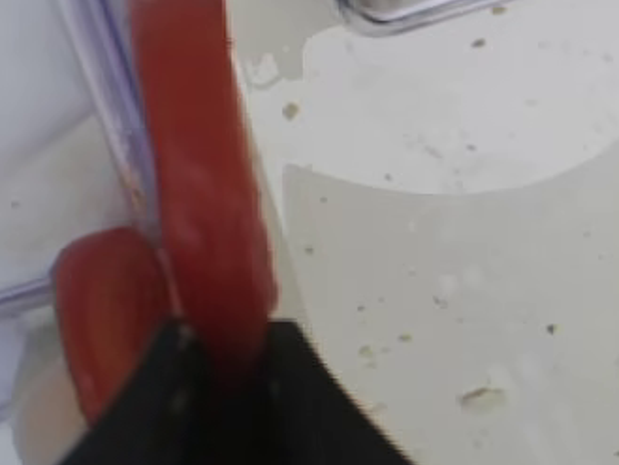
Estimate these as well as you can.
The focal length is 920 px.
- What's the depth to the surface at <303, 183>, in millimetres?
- It's 216 millimetres away.
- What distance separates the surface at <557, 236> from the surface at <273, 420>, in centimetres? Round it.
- Roughly 15 centimetres.
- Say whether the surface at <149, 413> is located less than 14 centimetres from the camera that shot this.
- yes
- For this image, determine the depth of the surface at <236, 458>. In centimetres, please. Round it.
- I'd estimate 11 centimetres.
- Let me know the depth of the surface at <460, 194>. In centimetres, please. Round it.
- It's roughly 22 centimetres from the lens.
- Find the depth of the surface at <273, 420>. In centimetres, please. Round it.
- 9 centimetres.
